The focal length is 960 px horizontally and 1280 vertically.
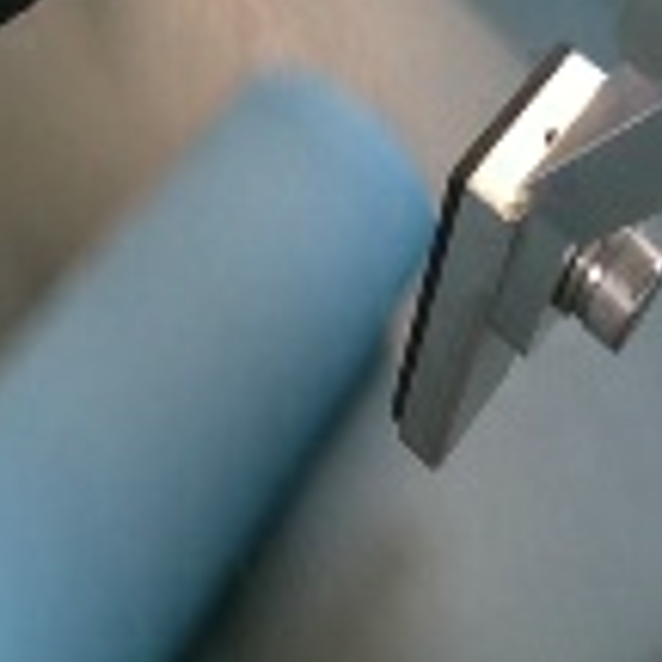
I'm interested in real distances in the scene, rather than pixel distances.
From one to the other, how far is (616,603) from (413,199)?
0.06 metres

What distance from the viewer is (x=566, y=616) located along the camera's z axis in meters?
0.16

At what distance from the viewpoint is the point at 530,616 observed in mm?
158

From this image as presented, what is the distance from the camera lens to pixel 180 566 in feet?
0.42

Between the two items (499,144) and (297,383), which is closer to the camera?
(499,144)

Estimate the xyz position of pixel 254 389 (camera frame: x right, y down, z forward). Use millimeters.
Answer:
(-11, 6, 137)

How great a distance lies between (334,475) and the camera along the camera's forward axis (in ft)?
0.54

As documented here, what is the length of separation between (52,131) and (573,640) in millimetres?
118

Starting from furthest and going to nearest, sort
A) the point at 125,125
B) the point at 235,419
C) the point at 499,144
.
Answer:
the point at 125,125 > the point at 235,419 > the point at 499,144

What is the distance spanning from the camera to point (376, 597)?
15.5 centimetres

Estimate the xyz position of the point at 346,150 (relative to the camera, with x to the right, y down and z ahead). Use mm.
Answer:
(2, -22, 155)

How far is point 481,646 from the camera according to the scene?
0.15 metres

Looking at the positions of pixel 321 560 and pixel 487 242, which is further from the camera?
pixel 321 560

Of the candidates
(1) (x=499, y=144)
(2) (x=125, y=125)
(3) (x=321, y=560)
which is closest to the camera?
(1) (x=499, y=144)

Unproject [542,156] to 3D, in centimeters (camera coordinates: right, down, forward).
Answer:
(2.2, -1.4, 10.9)

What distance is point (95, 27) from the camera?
201mm

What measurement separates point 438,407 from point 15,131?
0.10 metres

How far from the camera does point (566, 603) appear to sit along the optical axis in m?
0.16

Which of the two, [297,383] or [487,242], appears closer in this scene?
[487,242]

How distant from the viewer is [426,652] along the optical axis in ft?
0.50

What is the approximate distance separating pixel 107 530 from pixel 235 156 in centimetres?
5.3

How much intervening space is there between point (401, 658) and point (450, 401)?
37 millimetres
